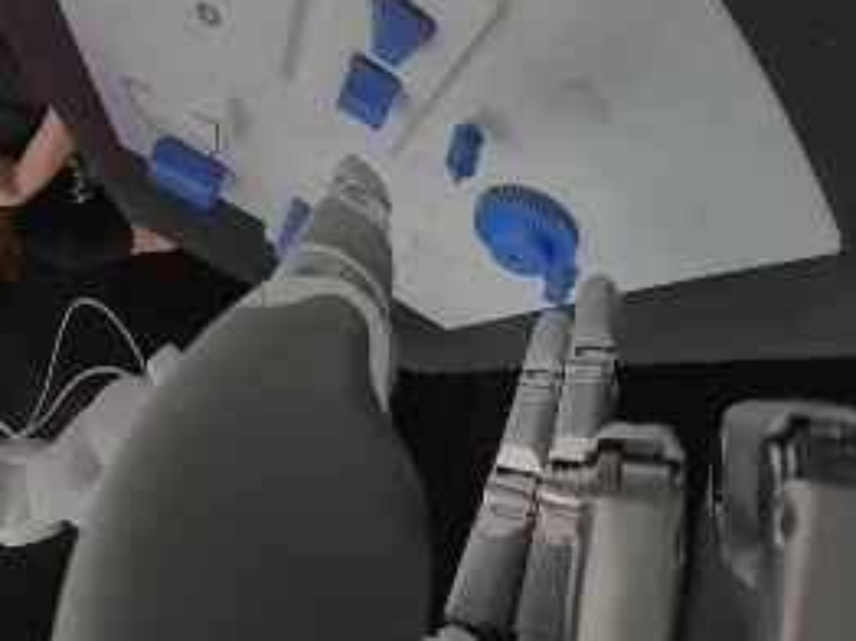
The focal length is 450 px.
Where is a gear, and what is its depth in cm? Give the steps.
Position in the image: (521, 227)
Edges: (479, 197), (576, 268)
Apparent size = sqrt((576 - 479)^2 + (268 - 197)^2) = 120 px
True size: about 6.6 cm
Distance from the camera = focal length * true size / apparent size = 450 * 6.6 / 120 = 24.8 cm
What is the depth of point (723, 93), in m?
0.127
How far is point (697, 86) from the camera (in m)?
0.130
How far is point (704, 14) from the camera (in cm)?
10.6
